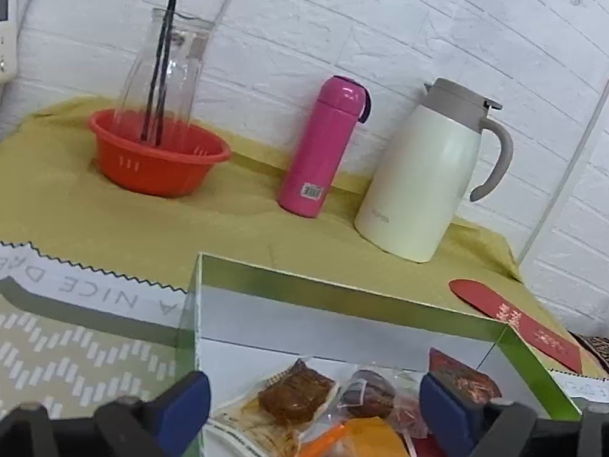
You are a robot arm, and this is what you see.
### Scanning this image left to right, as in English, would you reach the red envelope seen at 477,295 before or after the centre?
after

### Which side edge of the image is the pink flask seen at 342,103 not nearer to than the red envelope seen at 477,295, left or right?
right

